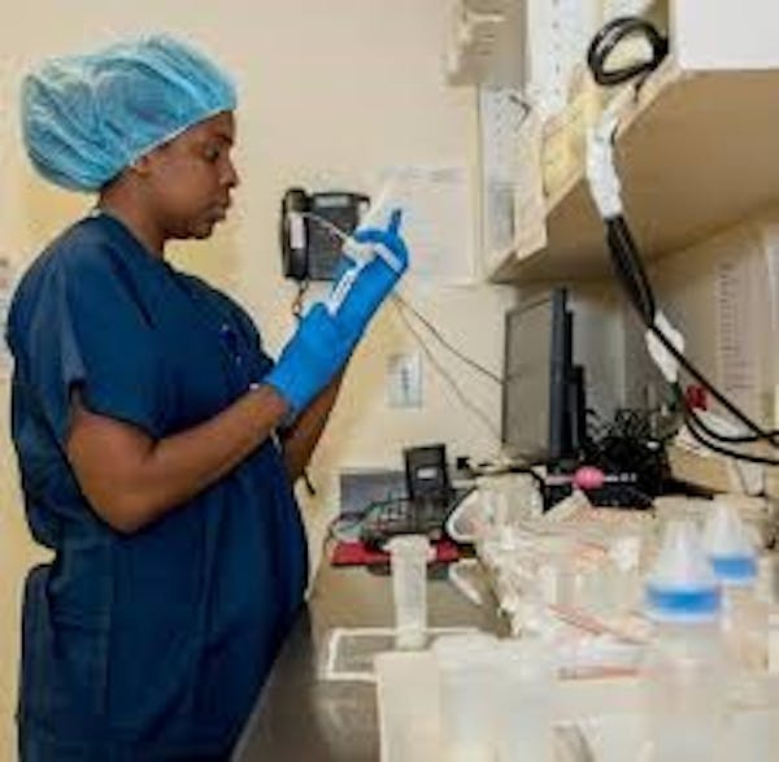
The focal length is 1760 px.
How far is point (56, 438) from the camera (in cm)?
229.8
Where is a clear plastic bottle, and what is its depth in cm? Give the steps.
Pixel: (738, 586)
Endpoints: (719, 500), (754, 670)
Span in pixels = √((754 - 719)² + (670 - 500)²) = 174 px
Actual span ≈ 16.9 cm
Depth = focal length · actual span / span in pixels = 1760 · 16.9 / 174 = 170.9 cm
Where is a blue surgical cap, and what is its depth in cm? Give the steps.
Pixel: (117, 108)
Endpoints: (26, 142), (218, 69)
Span in pixels = √((218 - 26)² + (142 - 69)²) = 205 px
Actual span ≈ 28.7 cm
Depth = focal length · actual span / span in pixels = 1760 · 28.7 / 205 = 246.4 cm
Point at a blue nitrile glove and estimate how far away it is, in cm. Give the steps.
Pixel: (368, 278)
Endpoints: (342, 330), (400, 212)
Span in pixels = √((400 - 342)² + (330 - 212)²) = 131 px
Actual span ≈ 19.5 cm
Depth = focal length · actual span / span in pixels = 1760 · 19.5 / 131 = 262.0 cm
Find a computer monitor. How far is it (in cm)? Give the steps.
Pixel: (542, 382)
Endpoints: (542, 295), (543, 461)
Span in pixels = √((543 - 542)² + (461 - 295)²) = 166 px
Actual span ≈ 27.3 cm
Depth = focal length · actual span / span in pixels = 1760 · 27.3 / 166 = 289.4 cm
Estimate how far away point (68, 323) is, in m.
2.264
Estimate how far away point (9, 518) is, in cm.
346.3
